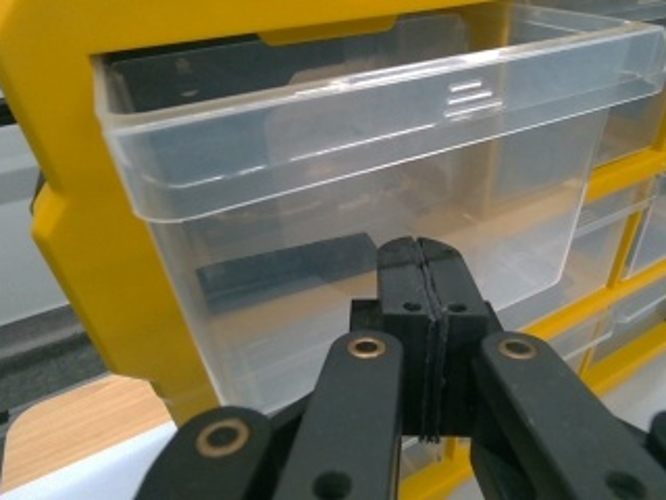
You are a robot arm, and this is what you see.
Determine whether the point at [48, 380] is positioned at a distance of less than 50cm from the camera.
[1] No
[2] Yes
1
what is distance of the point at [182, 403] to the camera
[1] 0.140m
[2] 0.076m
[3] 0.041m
1
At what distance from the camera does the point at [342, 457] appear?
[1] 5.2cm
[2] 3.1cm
1
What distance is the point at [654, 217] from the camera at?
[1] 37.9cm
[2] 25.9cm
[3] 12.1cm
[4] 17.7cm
2
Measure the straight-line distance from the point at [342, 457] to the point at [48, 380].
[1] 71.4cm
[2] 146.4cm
2
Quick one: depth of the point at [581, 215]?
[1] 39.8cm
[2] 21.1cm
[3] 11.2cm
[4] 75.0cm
2
